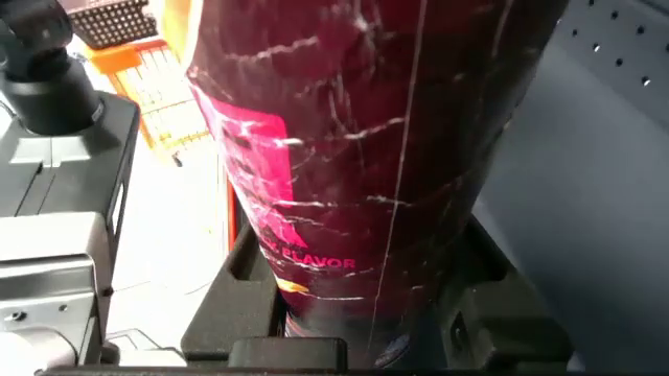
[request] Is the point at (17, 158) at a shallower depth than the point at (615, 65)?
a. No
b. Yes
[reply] a
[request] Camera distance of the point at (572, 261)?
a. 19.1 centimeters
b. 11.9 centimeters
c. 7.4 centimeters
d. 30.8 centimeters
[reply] a
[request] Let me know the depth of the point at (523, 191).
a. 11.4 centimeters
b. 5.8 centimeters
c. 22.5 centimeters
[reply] c
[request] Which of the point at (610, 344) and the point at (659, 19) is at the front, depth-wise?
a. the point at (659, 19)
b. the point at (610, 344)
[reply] b
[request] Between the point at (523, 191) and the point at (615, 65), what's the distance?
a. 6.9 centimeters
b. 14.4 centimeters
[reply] b
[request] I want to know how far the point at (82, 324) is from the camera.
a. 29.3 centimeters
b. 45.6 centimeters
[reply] a
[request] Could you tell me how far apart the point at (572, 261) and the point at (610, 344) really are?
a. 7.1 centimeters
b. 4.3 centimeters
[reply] b
